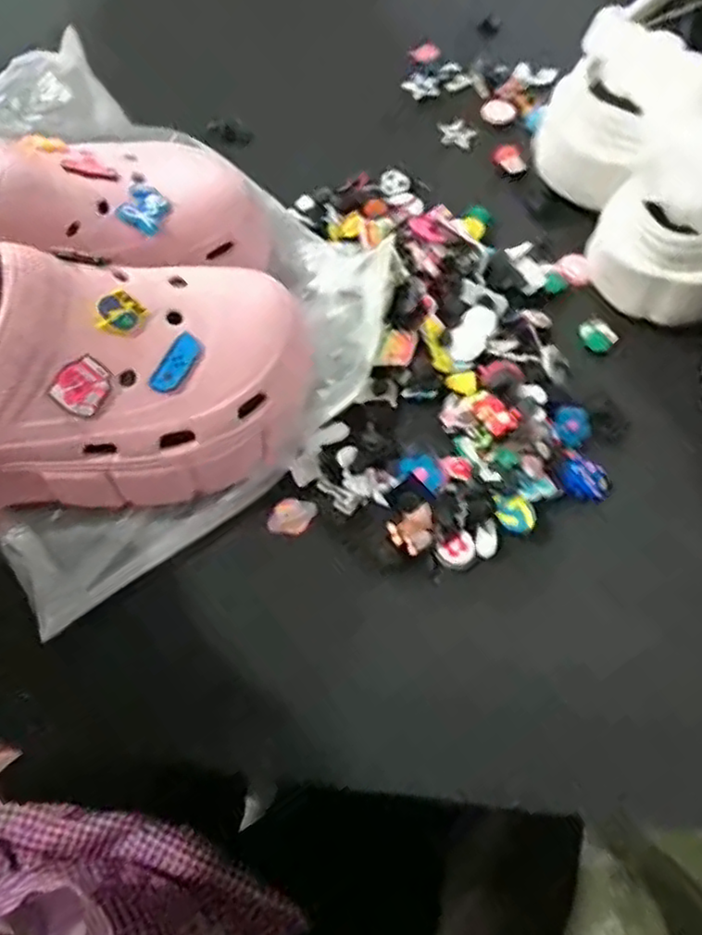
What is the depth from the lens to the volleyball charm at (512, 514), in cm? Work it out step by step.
Edge pixels: (494, 514), (537, 515)
Actual size parallel to the image plane ≈ 2.4 cm
Size in the image = √((537 - 494)² + (515 - 514)²) = 43 px
Focal length ≈ 660 px
Depth = focal length × actual size / size in the image = 660 × 2.4 / 43 = 36.8 cm
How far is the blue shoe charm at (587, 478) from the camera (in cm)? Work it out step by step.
Edge pixels: (559, 479), (609, 480)
Actual size parallel to the image plane ≈ 3.0 cm
Size in the image = √((609 - 559)² + (480 - 479)²) = 50 px
Depth = focal length × actual size / size in the image = 660 × 3.0 / 50 = 39.6 cm
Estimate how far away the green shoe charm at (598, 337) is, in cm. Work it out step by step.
Edge pixels: (582, 322), (609, 352)
Actual size parallel to the image plane ≈ 2.7 cm
Size in the image = √((609 - 582)² + (352 - 322)²) = 40 px
Depth = focal length × actual size / size in the image = 660 × 2.7 / 40 = 44.6 cm
